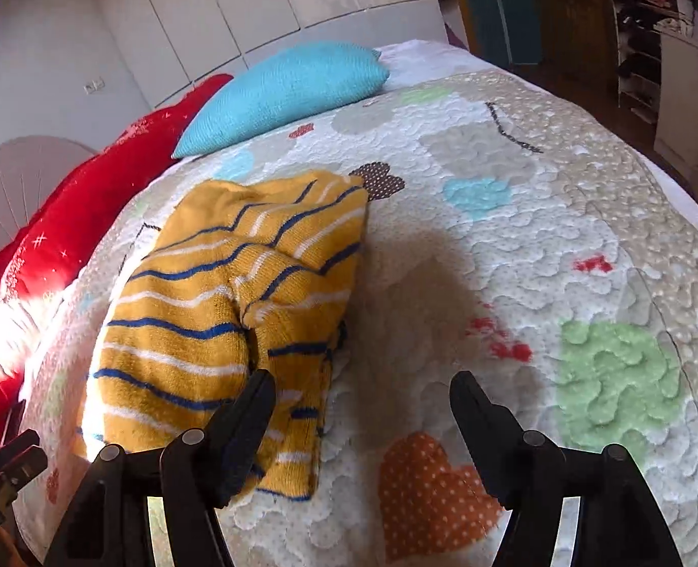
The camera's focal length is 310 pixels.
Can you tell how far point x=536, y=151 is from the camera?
approximately 9.0 inches
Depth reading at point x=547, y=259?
approximately 6.4 inches
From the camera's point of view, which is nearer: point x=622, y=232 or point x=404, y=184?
point x=622, y=232
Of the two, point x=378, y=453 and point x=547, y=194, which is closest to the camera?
point x=378, y=453
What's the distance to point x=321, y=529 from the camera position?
approximately 4.4 inches
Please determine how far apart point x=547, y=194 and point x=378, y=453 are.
approximately 8.4 inches
